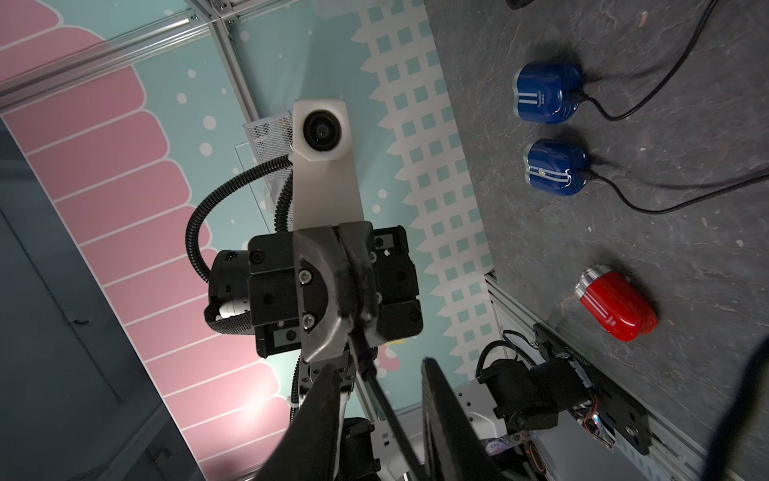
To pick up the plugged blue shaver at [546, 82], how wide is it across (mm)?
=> ~59 millimeters
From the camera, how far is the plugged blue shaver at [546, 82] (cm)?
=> ~26.3 centimeters
